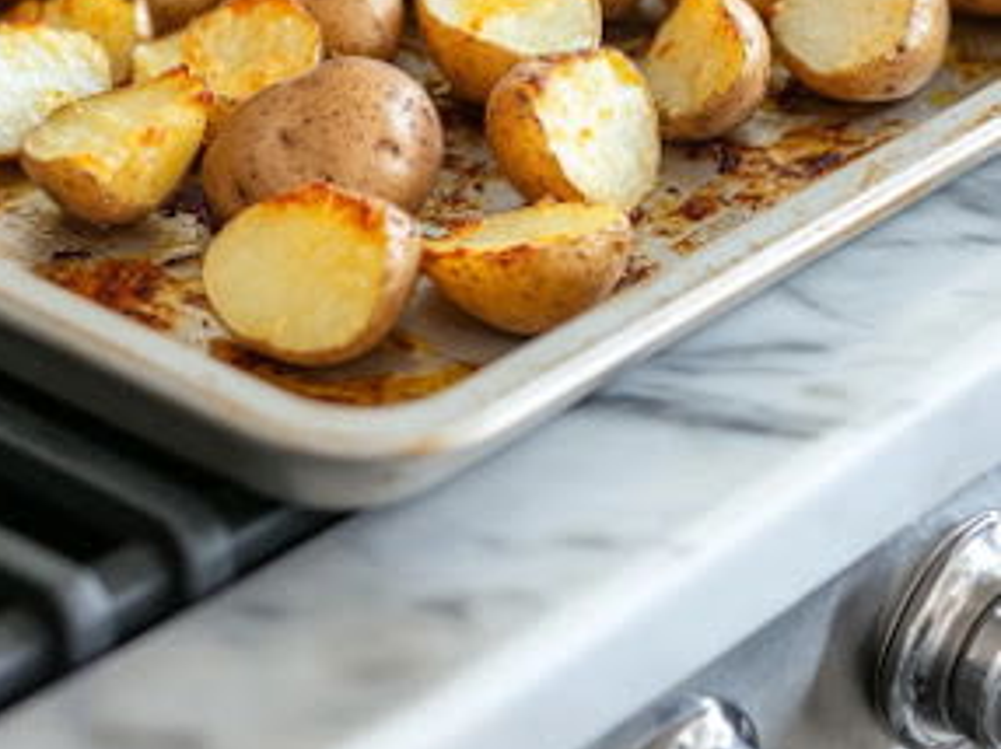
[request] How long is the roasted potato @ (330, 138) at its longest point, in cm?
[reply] Best guess, 5.7 centimetres.
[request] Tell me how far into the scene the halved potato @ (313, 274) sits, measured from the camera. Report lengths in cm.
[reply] It's roughly 107.5 centimetres from the lens.
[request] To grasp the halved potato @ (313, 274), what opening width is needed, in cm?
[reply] I'd put it at 4.0 centimetres.
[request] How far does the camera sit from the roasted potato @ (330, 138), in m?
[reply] The camera is 1.127 metres from the roasted potato @ (330, 138).
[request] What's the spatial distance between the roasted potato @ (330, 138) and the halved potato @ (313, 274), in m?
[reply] Estimated: 0.059 metres.
